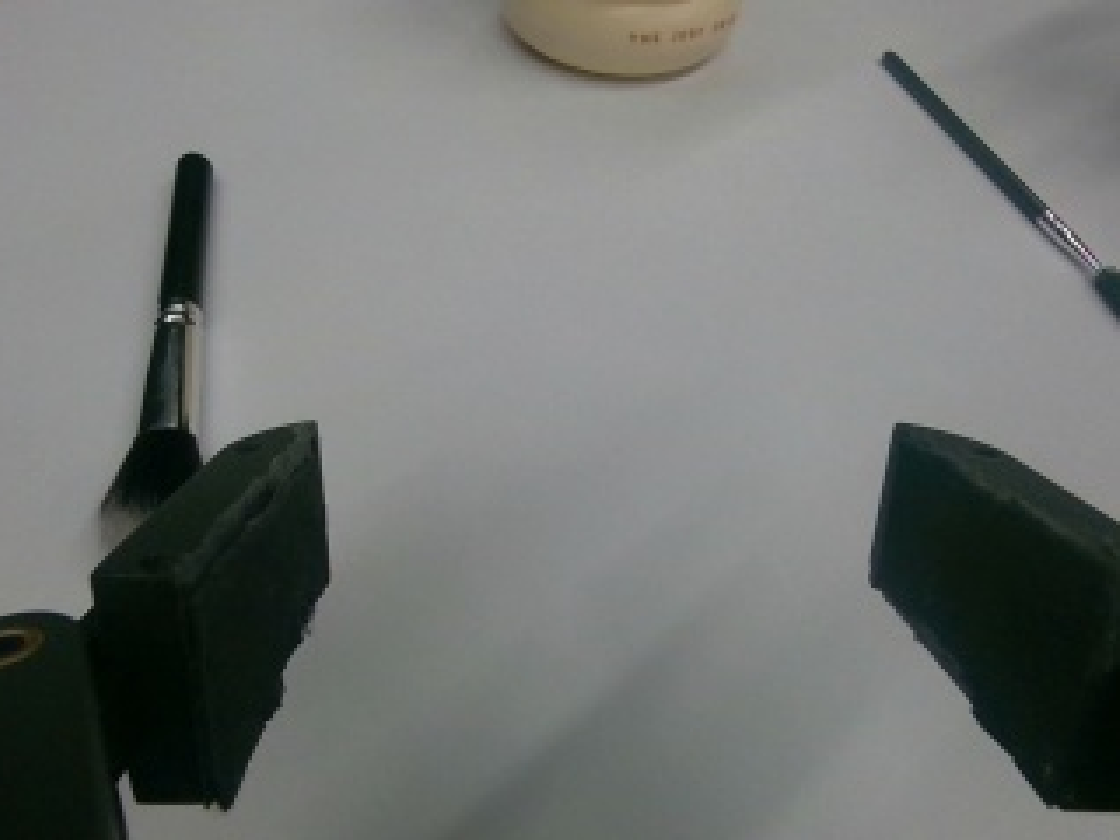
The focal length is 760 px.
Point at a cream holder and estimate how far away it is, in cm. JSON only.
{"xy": [610, 36], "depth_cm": 29.2}
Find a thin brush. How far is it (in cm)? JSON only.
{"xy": [1114, 288], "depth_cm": 24.6}
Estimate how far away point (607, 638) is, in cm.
17.2
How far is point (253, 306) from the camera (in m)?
0.227
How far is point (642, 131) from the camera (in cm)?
29.1
